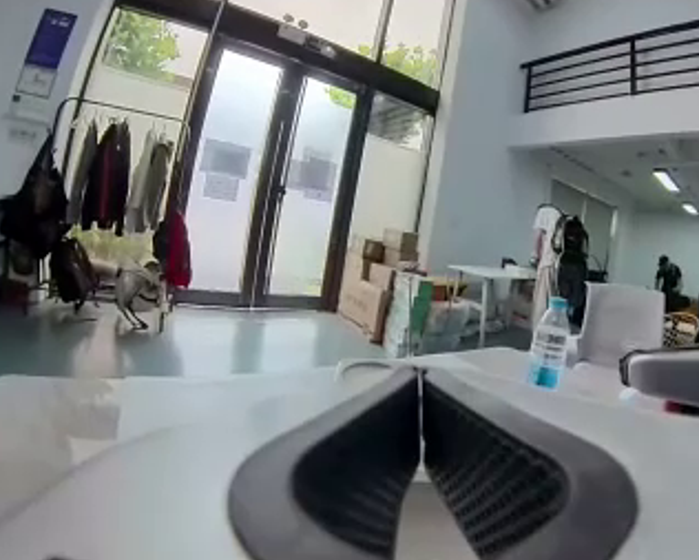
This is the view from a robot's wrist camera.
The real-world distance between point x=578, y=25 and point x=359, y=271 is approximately 4.4 m.
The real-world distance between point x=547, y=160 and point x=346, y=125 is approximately 3.5 m.
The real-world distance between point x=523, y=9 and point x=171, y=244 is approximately 5.6 m.
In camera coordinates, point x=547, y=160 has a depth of 4.5 m.
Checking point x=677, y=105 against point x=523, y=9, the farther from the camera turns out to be point x=523, y=9.
